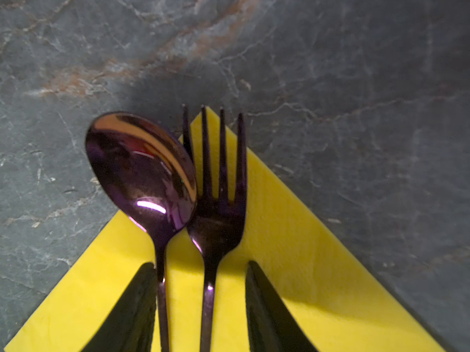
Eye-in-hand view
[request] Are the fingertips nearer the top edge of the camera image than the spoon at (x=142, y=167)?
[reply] no
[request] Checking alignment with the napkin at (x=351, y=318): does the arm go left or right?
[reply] right
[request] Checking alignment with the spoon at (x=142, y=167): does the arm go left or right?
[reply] left
